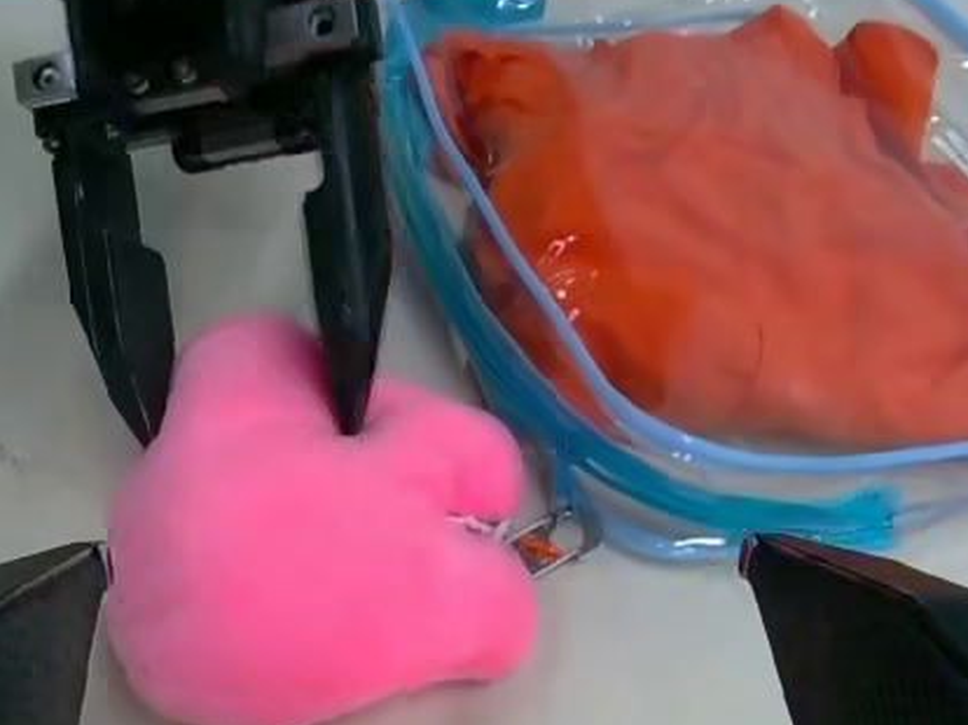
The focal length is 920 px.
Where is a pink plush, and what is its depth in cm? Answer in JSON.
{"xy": [300, 583], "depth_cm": 16.6}
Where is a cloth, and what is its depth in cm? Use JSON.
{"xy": [721, 199], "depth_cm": 25.4}
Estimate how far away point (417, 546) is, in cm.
17.9
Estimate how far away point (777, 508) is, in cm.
21.4
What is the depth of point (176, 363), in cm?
19.5
